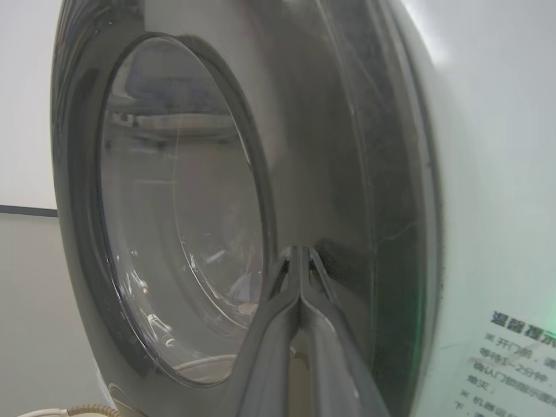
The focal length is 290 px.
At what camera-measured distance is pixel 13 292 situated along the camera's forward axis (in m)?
0.779

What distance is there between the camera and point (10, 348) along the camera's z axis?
1.999ft

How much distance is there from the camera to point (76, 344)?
63.8 centimetres

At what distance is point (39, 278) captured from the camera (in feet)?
2.725

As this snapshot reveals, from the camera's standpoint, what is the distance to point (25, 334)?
0.649 m

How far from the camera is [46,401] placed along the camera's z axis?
0.507m

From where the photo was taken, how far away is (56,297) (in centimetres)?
77.9
